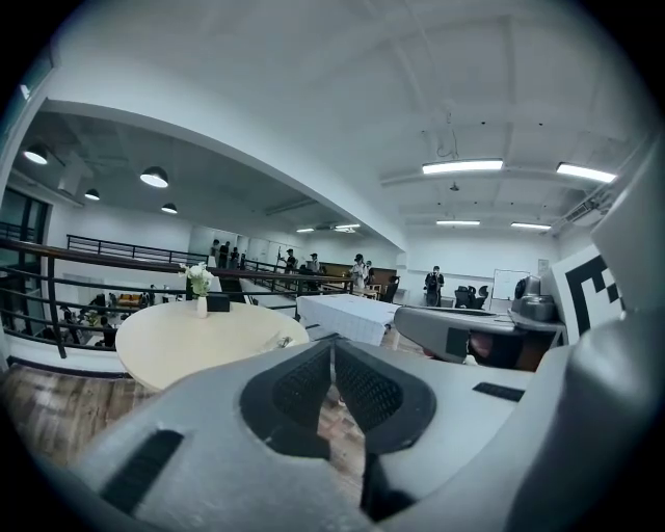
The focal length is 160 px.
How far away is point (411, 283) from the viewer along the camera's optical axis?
523.1 cm

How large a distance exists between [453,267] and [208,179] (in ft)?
26.51

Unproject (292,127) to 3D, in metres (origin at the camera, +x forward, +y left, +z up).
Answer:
(1.502, 0.468, 1.635)

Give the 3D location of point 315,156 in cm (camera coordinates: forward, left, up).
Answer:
(183.8, 21.5, 142.2)

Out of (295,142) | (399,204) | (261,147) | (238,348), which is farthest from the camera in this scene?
(399,204)

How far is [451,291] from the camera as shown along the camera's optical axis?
4.42 m

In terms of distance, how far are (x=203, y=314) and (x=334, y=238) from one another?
598.2 cm

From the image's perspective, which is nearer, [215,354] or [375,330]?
[215,354]

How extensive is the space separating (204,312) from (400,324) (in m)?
0.96

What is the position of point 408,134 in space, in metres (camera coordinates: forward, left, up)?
(1.945, -1.239, 2.074)

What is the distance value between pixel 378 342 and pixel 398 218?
4348 millimetres

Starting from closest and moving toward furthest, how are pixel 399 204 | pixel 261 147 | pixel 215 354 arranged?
pixel 215 354
pixel 261 147
pixel 399 204

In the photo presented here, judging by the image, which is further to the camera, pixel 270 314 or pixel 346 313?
pixel 346 313

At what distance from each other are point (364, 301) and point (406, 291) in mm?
4056

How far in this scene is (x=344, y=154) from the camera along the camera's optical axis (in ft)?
7.59

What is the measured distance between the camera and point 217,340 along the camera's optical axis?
55.1 cm

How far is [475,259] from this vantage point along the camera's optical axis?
4056 mm

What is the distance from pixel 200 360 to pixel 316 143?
8.014 feet

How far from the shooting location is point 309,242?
666.5 centimetres

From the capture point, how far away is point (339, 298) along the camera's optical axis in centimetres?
195.0

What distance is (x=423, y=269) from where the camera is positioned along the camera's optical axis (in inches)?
197.73

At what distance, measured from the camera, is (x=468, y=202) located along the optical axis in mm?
3368
